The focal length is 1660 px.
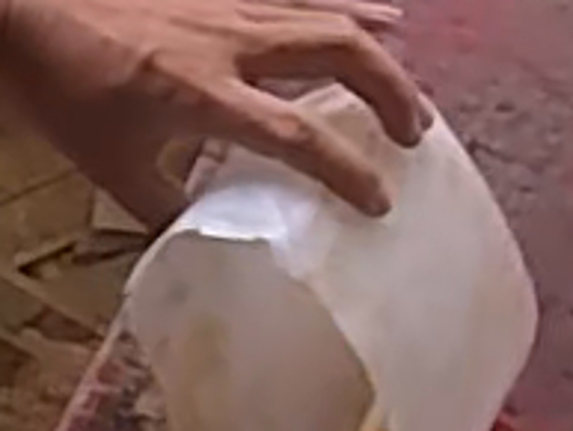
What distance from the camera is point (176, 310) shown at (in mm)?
621

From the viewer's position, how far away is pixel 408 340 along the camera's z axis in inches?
22.83

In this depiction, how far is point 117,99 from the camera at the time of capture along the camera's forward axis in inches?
23.32

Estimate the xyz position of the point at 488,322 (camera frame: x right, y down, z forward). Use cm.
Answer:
(7.6, 4.1, 64.0)

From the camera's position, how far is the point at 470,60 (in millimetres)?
763

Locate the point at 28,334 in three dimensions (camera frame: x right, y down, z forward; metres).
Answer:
(-0.233, 0.107, 1.484)

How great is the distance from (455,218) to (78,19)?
0.546 feet

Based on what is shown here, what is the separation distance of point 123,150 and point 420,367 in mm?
131

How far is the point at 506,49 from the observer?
30.20 inches

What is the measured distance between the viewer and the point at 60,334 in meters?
1.484

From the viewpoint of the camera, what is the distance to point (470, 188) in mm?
677

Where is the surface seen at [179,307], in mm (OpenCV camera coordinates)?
(-40, 34, 621)

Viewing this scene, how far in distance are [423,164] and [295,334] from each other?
80 mm

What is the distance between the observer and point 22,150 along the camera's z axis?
149.1 centimetres

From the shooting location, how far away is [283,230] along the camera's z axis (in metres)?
0.562
